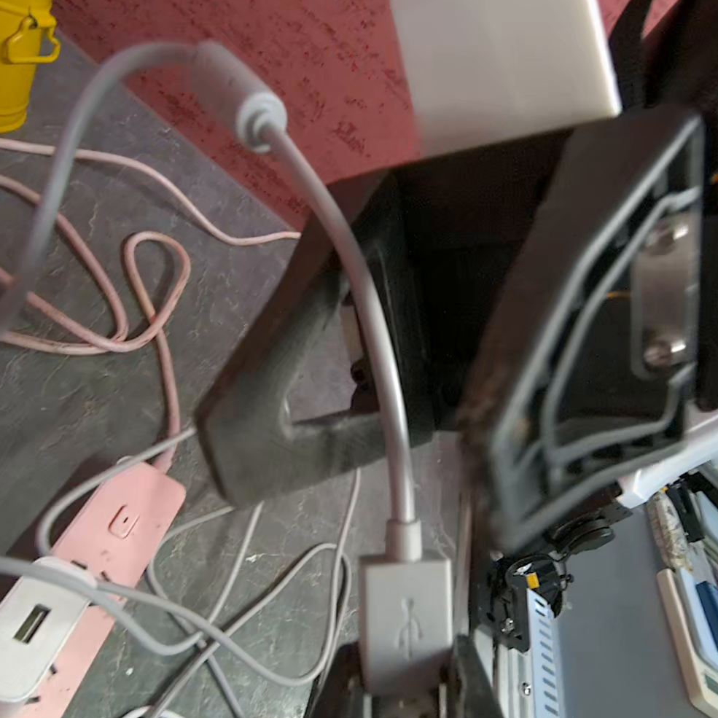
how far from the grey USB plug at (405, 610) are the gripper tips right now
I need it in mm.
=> 15mm
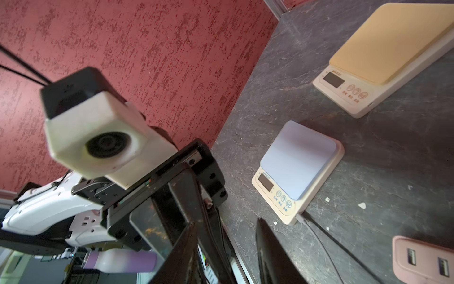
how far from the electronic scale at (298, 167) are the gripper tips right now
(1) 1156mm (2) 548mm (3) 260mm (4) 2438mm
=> 3
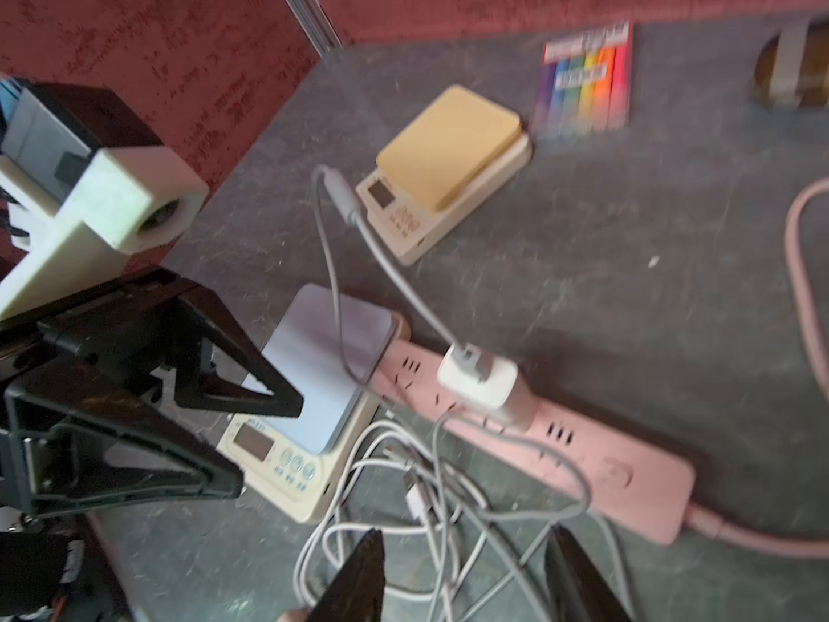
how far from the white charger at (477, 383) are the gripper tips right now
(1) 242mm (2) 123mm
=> 2
